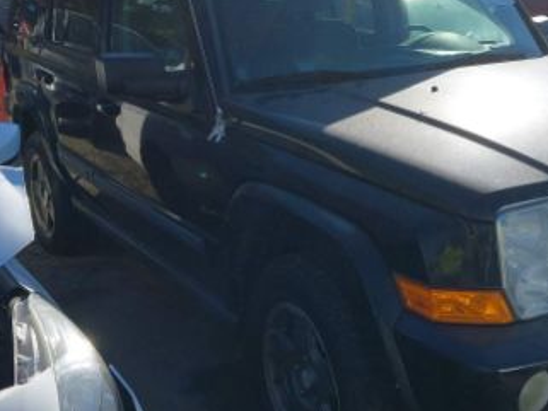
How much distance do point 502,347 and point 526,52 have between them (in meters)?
1.96

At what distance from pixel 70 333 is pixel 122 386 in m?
0.21

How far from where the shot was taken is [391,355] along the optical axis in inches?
99.3

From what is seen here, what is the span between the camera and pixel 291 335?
10.2ft

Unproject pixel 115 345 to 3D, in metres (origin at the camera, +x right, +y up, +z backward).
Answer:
(-0.76, -0.67, -4.30)

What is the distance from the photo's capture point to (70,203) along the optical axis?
5.20m

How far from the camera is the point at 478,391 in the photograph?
7.58ft

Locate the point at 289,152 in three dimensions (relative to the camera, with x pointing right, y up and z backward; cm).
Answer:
(5, 18, -295)

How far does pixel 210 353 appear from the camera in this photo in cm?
417

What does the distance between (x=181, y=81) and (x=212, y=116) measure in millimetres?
227

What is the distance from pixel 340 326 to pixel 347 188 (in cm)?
43

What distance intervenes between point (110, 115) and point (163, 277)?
854 mm

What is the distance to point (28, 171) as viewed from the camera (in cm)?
566

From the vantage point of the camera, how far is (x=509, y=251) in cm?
239

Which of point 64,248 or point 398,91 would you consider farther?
point 64,248

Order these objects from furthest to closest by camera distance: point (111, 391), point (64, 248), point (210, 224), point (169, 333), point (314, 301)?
point (64, 248) → point (169, 333) → point (210, 224) → point (314, 301) → point (111, 391)

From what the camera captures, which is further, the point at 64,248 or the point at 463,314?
the point at 64,248

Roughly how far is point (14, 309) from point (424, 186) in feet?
3.98

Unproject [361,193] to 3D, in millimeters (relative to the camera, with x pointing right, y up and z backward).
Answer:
(267, 37, -2642)

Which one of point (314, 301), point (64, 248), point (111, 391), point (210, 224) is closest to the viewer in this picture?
point (111, 391)

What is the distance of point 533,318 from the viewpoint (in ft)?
8.02

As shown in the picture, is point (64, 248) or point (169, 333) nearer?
point (169, 333)

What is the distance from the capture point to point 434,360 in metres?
2.38
